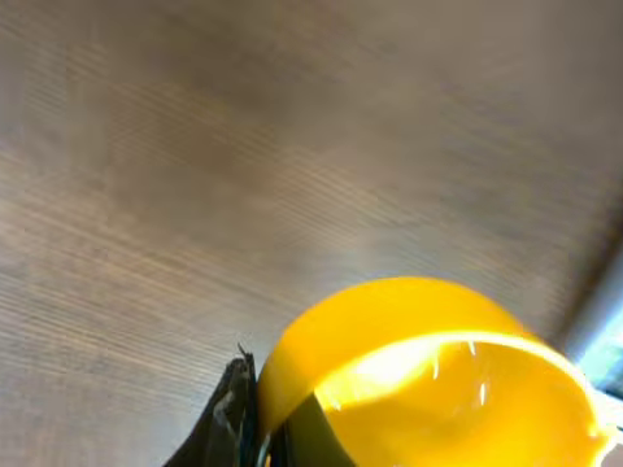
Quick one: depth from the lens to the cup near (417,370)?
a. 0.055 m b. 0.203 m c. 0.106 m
c
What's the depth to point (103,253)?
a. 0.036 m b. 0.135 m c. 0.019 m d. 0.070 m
b
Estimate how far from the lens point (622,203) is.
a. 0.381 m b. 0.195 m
b
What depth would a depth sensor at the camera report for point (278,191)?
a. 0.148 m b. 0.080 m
a
